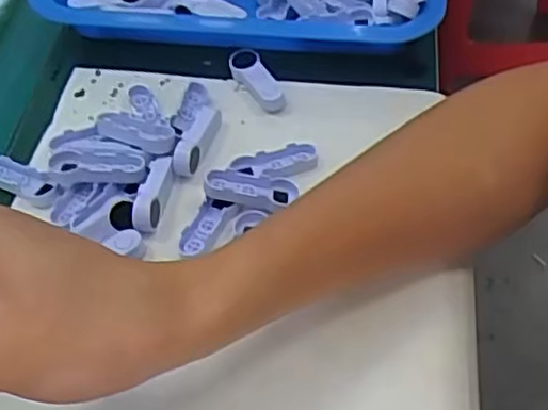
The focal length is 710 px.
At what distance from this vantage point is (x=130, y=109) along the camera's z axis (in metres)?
0.444

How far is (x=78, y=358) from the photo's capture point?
0.756ft

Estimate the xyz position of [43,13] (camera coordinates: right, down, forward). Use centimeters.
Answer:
(-14.1, -11.7, 46.4)

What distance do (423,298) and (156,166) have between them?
160 millimetres

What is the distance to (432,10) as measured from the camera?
43.5 centimetres

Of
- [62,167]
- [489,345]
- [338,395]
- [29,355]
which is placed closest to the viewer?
[29,355]

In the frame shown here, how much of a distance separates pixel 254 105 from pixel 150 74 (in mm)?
74

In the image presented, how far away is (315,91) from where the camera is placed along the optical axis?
0.441m

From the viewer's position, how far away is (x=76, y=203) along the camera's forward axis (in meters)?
0.390

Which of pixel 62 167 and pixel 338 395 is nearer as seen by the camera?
pixel 338 395

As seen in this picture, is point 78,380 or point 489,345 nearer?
point 78,380

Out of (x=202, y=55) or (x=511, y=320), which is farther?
(x=511, y=320)

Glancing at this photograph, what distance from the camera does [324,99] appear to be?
44.0 cm

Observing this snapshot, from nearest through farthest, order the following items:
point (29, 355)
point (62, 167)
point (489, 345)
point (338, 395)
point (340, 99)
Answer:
point (29, 355) < point (338, 395) < point (62, 167) < point (340, 99) < point (489, 345)

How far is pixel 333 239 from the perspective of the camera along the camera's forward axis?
0.287 metres

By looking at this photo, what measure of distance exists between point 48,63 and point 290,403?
278mm

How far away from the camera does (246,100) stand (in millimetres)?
444

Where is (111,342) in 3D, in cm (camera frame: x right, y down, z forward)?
(-5.3, 4.5, 23.5)

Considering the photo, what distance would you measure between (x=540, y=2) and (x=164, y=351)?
1669mm

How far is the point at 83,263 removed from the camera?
24.1 cm

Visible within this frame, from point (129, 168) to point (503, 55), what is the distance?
3.677 ft

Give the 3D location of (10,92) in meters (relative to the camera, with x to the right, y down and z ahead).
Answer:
(-0.167, -0.070, 0.475)

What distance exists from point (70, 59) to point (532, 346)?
0.889 meters
